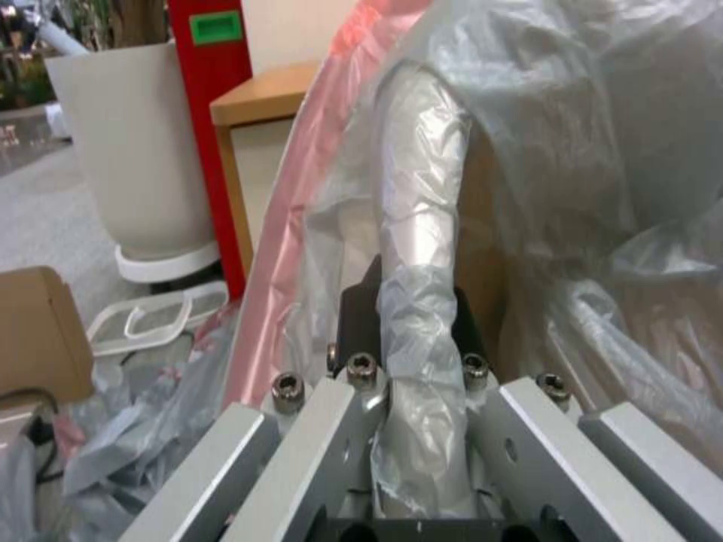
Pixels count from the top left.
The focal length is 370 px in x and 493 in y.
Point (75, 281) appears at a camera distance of 112 cm.
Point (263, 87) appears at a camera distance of 36 cm.
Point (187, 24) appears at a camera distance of 71 cm.
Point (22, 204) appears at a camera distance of 178 cm.
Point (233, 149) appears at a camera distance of 32 cm.
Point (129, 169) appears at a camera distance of 83 cm.
